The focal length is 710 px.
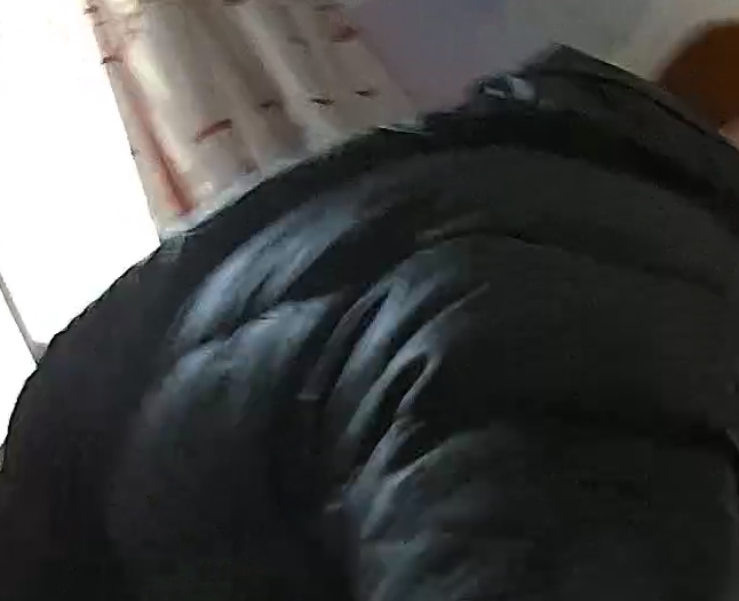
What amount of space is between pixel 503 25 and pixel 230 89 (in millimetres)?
603

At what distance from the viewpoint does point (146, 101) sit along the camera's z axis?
4.292 ft

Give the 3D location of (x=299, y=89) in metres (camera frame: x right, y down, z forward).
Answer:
(-0.144, -0.396, 1.284)

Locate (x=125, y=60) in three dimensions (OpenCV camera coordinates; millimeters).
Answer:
(-509, -497, 1316)

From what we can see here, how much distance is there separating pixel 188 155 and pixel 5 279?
2.249 feet

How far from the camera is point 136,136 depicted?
4.351ft

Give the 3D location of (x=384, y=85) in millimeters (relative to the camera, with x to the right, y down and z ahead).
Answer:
(14, -442, 1406)

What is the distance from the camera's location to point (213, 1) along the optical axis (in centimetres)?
128.4

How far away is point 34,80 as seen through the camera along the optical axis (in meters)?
1.608

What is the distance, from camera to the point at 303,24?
1.337 meters

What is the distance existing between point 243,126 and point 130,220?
0.479m

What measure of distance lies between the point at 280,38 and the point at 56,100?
2.272 feet

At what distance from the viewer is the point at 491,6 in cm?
146.1

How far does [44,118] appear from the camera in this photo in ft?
5.277

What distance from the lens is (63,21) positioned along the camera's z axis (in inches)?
55.14

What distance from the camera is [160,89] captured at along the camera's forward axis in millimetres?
1273

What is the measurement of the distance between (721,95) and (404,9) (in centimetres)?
71.1
